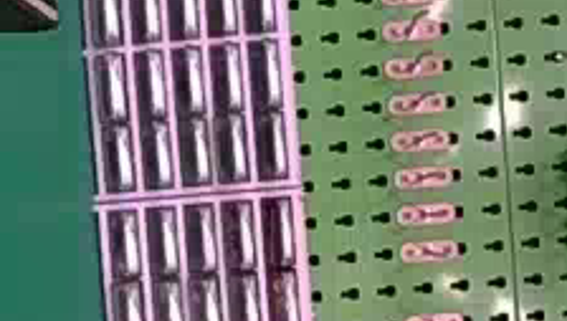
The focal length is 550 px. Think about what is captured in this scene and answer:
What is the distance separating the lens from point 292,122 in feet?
1.967

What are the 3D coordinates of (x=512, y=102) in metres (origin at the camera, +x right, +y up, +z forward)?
(0.309, 0.078, 0.731)

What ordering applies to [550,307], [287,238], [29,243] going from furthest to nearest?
[550,307], [287,238], [29,243]

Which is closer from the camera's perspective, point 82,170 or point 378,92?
point 82,170

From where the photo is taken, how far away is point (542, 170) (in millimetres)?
719

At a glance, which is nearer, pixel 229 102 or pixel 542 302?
pixel 229 102

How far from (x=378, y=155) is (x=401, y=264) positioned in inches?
5.92

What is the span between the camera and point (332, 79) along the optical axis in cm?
76.6

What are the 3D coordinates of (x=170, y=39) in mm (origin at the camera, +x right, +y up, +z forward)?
(-121, 131, 619)

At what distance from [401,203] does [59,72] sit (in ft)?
1.441

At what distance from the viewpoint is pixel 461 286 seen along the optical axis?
730 mm

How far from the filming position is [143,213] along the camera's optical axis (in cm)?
59.9

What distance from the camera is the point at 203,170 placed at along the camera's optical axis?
59.7 centimetres

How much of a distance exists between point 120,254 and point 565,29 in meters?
0.638

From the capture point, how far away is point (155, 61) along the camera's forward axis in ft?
2.009

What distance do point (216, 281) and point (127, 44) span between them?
276 mm

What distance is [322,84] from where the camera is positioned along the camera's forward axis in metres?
0.753

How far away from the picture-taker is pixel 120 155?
60.5 centimetres

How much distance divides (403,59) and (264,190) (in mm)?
293

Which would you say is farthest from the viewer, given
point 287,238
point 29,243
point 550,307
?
point 550,307

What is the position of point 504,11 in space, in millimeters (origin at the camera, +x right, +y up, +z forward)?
(299, 201, 743)

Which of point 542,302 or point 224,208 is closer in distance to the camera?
point 224,208

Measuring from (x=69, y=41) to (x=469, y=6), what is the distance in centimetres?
50.4
